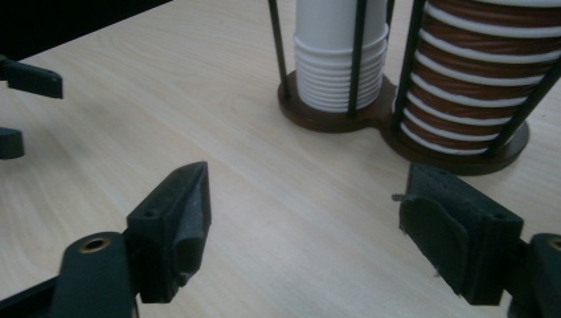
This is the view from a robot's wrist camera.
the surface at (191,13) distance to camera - 49.8 cm.
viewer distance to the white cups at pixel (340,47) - 20.7 cm.
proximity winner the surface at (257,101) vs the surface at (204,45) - The surface at (257,101).
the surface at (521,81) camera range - 15.3 cm.
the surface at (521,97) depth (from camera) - 16.2 cm.
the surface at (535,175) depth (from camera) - 19.5 cm.
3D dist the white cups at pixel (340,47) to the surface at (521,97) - 11.4 cm.
